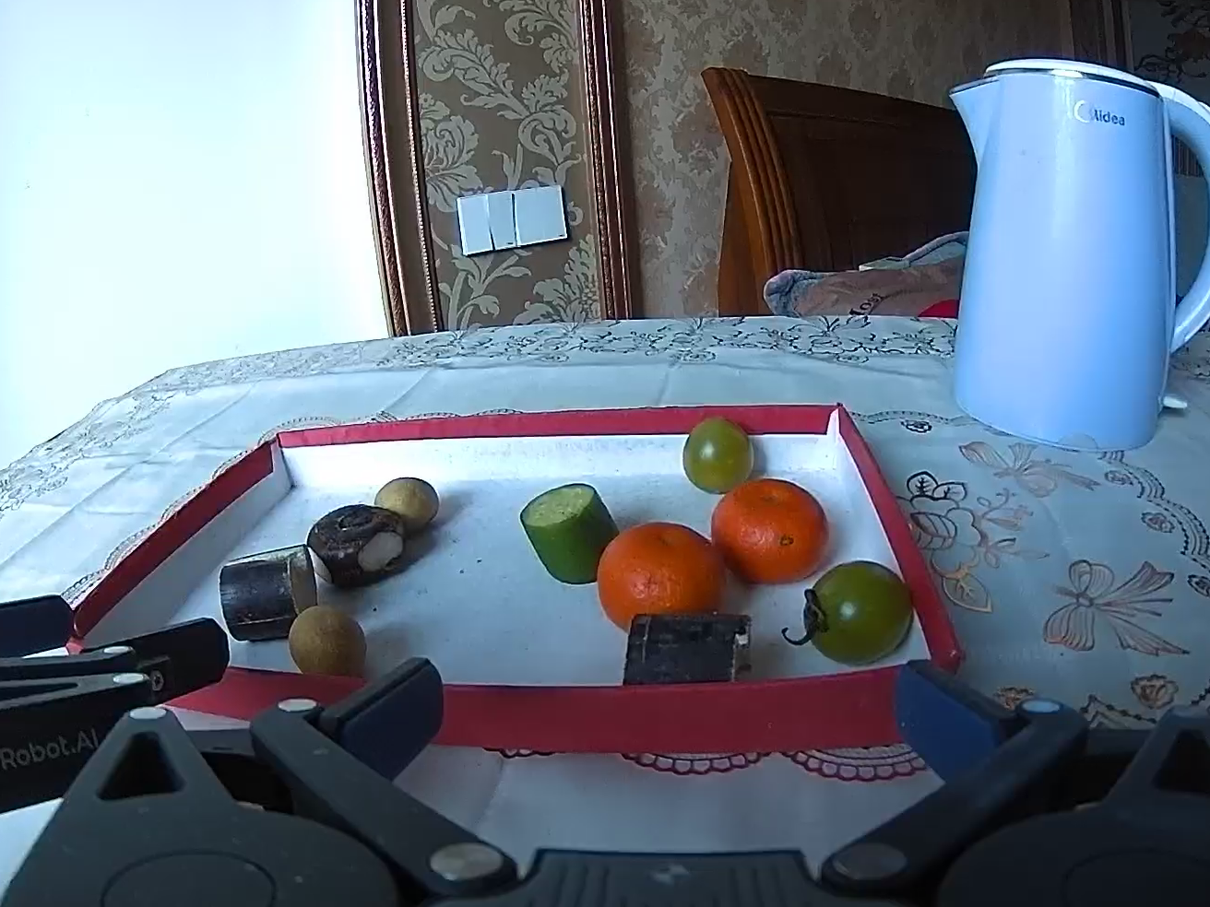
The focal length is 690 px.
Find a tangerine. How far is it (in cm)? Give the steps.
Pixel: (655, 568)
Opposite edges: (597, 584), (720, 558)
Span in pixels = sqrt((720 - 597)**2 + (584 - 558)**2) = 126 px
Physical span ~ 4.2 cm
Depth = focal length * physical span / span in pixels = 690 * 4.2 / 126 = 23.0 cm
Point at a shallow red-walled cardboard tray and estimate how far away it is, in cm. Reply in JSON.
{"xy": [850, 705], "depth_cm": 17.4}
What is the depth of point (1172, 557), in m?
0.249
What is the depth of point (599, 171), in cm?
104.4
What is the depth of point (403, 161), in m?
0.848
